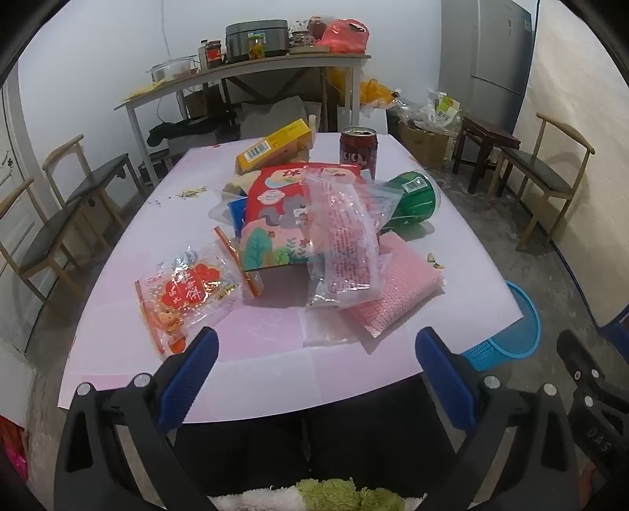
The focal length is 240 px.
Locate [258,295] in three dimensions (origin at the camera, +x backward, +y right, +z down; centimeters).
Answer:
(-25.2, -6.0, 3.3)

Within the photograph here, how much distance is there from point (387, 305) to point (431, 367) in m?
0.12

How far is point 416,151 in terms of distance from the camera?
1.39 meters

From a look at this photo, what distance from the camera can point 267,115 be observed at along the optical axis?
1246 mm

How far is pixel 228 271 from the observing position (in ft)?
0.89

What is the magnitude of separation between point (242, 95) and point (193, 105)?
442 mm

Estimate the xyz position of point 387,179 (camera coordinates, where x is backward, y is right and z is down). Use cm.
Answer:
(-41.8, 13.4, -15.8)

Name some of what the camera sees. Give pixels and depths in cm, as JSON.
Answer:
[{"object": "pale table", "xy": [275, 346], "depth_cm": 21.3}, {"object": "yellow box", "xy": [275, 146], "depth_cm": 32.3}, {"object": "red can", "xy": [359, 151], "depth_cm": 35.7}, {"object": "snack bag", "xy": [275, 220], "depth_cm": 22.8}, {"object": "green bottle", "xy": [417, 203], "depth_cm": 27.0}]

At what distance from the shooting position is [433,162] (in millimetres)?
1413

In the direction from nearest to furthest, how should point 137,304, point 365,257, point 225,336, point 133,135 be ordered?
point 365,257, point 225,336, point 137,304, point 133,135

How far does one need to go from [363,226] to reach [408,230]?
159mm

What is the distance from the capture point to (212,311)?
240mm

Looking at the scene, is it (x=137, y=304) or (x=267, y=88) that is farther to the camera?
(x=267, y=88)

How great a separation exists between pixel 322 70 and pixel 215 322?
1761 mm

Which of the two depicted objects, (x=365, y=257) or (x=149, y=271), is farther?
(x=149, y=271)

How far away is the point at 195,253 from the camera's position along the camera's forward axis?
0.985 feet

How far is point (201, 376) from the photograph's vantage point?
0.09m

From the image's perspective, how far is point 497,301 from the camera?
22.9cm
